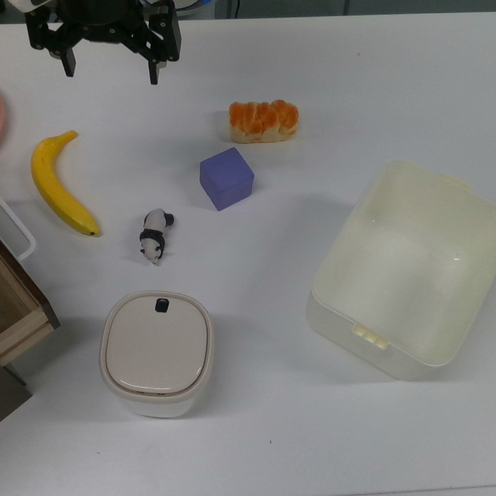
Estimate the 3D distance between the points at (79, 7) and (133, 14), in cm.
5.8
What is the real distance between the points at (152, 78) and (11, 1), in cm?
20.7
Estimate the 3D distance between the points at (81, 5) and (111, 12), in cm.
2.7
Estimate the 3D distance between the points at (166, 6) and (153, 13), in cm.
1.5
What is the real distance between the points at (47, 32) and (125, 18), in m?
0.101
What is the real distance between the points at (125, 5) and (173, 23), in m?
0.066
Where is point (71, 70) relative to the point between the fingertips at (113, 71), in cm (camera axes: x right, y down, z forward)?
-4.4, 0.2, -1.1
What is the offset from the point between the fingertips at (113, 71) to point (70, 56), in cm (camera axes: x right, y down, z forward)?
-4.3, -1.1, -2.0
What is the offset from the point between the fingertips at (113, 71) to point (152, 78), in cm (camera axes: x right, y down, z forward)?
4.5, 1.1, -1.5
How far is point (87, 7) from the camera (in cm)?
54.0
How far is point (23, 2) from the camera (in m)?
0.484
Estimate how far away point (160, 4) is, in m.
0.592
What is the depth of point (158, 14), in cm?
58.5
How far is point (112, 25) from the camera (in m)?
0.590
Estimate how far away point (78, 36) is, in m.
0.606
